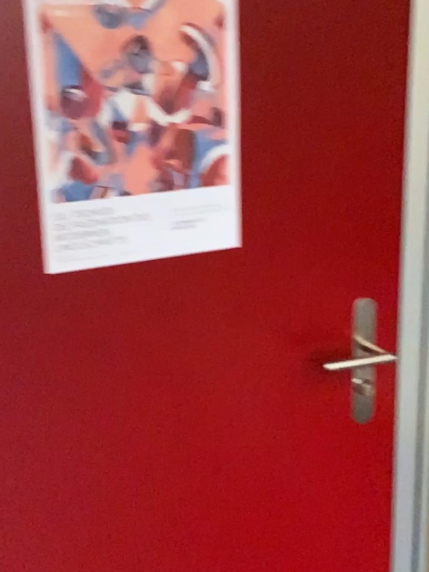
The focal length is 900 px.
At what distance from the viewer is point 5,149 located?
120cm

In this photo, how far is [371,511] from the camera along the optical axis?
164 centimetres

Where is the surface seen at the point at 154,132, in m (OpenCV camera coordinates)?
(-0.08, -0.21, 1.26)

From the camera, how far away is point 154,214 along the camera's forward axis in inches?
51.1

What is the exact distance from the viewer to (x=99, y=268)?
129 cm

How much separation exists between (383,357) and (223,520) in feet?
1.25

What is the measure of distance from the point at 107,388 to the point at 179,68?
0.48m

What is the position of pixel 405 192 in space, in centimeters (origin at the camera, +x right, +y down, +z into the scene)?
(31, -15, 146)

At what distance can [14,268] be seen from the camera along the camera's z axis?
4.09 ft

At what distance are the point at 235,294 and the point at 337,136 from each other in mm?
291

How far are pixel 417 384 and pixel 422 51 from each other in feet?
1.88

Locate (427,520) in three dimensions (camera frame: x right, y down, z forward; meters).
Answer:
(0.40, 0.44, 1.71)

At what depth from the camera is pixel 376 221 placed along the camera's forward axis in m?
1.46

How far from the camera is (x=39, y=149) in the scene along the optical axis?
1.21 meters

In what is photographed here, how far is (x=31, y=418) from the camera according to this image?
132 centimetres

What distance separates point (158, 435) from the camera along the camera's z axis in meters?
1.41
